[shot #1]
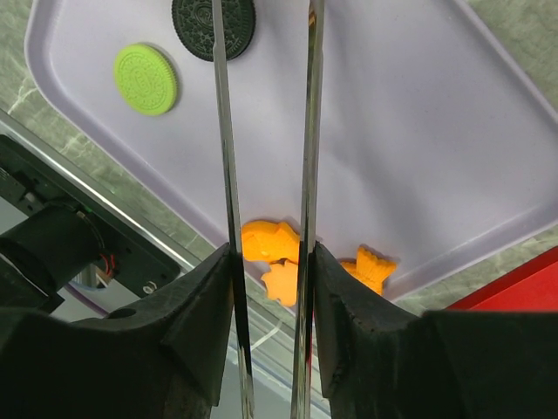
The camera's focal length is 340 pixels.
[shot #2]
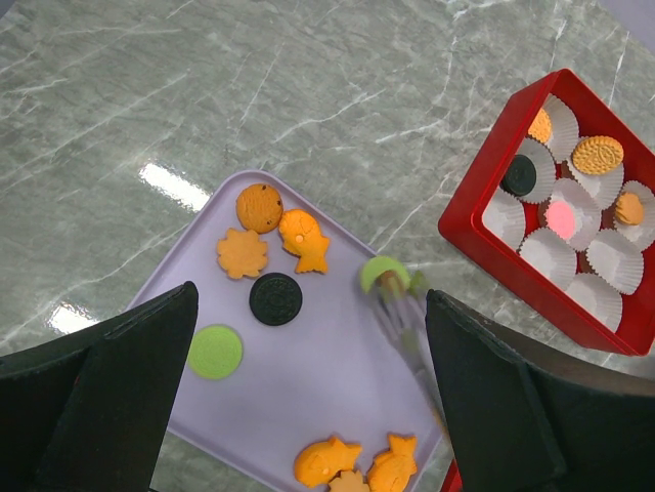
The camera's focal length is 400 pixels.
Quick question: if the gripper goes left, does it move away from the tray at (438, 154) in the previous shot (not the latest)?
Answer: yes
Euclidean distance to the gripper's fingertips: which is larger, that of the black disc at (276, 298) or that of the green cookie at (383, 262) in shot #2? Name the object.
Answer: green cookie
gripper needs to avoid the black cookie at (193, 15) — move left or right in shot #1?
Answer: right
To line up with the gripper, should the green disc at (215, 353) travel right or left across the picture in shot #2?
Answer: right
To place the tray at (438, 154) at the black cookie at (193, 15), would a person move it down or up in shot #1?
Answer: up
